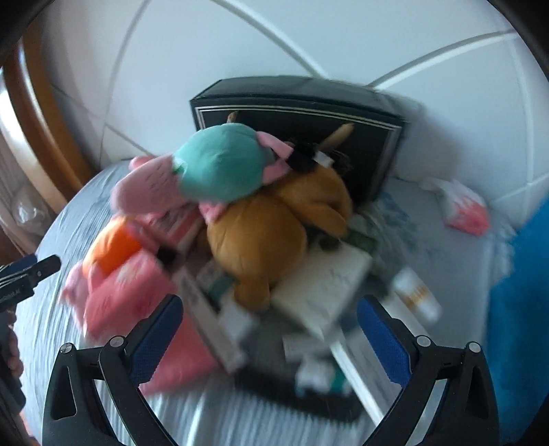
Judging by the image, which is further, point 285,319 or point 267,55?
point 267,55

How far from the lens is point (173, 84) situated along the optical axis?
1.081ft

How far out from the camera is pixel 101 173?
0.371m

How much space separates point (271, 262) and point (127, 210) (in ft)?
0.511

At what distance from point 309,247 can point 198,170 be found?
14.0 cm

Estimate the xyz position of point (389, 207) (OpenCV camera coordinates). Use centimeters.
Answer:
(17.3, -3.8, 27.2)

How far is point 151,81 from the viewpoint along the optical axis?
0.321 meters

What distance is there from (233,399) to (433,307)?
21.1 cm

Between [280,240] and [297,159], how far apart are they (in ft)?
0.254

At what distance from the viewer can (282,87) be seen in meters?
0.224

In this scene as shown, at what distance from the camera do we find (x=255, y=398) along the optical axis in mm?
150

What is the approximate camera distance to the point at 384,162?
241 mm

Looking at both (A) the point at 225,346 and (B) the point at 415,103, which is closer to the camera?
(A) the point at 225,346

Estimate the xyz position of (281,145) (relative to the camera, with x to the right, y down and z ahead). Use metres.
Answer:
(0.011, -0.080, 0.184)

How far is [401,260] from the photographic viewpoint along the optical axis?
0.223 m

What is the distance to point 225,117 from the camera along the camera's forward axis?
0.234m

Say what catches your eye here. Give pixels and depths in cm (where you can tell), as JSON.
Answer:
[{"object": "black box", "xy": [294, 102], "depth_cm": 21.1}, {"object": "white boxes", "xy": [318, 292], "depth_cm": 19.1}, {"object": "teal shirt", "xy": [219, 164], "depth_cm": 17.1}, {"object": "brown plush", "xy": [268, 233], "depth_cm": 19.3}, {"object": "blue container", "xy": [517, 302]}]
